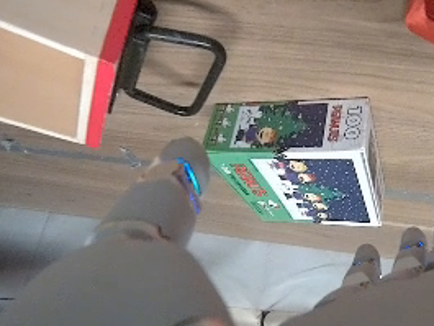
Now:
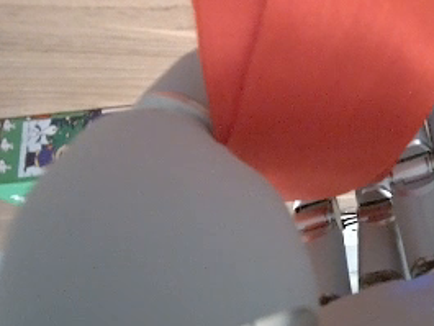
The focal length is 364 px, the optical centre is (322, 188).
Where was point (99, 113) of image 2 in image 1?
[295, 104]
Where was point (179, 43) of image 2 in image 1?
[377, 36]
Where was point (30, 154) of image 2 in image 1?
[240, 131]
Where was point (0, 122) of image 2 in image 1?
[225, 105]
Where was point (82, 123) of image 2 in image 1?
[282, 111]
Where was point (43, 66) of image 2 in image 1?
[267, 55]
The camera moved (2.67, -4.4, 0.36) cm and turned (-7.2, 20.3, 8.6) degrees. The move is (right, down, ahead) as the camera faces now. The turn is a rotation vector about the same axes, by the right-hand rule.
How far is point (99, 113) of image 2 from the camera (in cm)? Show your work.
Match in image 1: (295, 104)
Lens distortion: small, but non-square pixels can throw off triangulation
Depth by eye ≈ 29.1 cm
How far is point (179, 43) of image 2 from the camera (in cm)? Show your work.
Match in image 1: (377, 36)
Lens distortion: small, but non-square pixels can throw off triangulation
Depth by eye ≈ 24.1 cm
